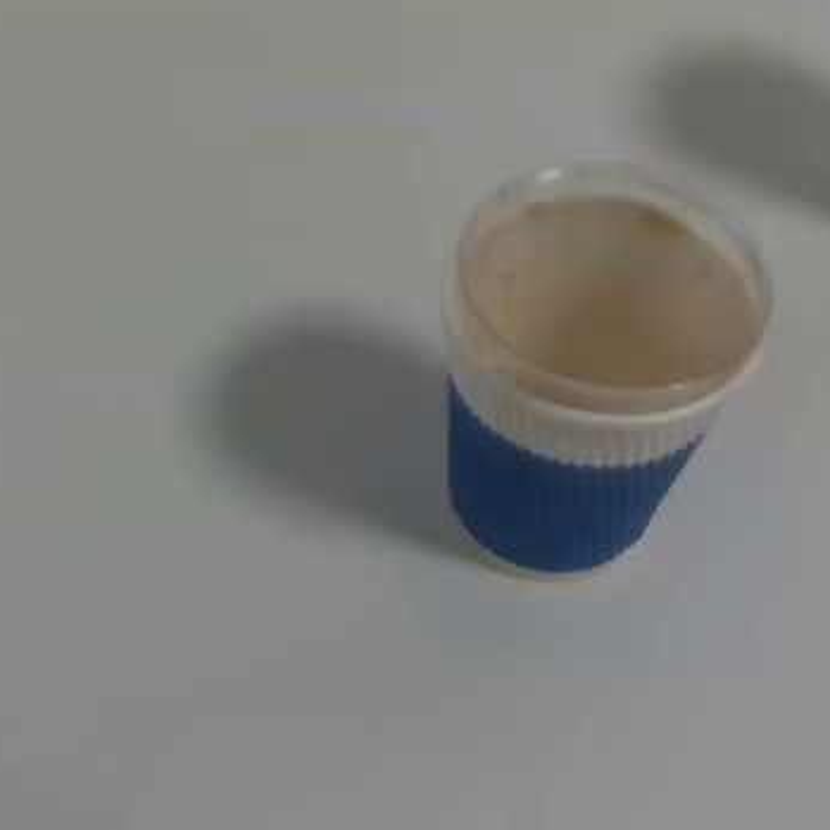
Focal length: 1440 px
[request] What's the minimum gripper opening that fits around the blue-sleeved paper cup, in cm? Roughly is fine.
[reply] ~7 centimeters.
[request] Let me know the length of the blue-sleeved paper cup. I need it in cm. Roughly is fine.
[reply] ~11 centimeters.
